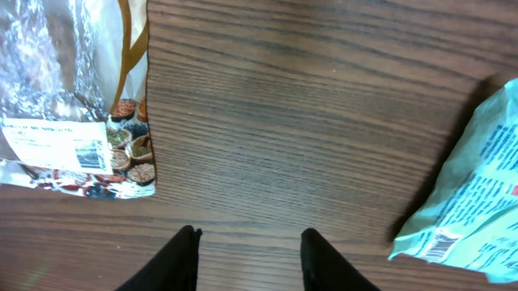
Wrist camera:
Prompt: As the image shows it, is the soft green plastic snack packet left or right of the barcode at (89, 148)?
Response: Right.

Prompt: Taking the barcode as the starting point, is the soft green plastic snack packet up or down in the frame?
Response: Down.

